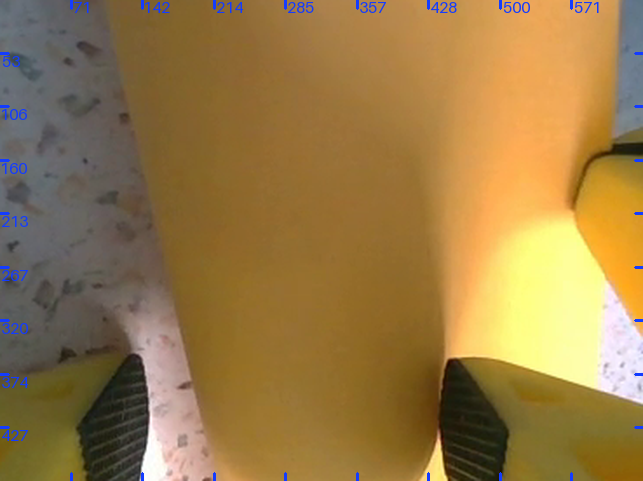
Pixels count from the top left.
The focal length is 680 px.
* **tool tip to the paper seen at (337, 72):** 1.7 in
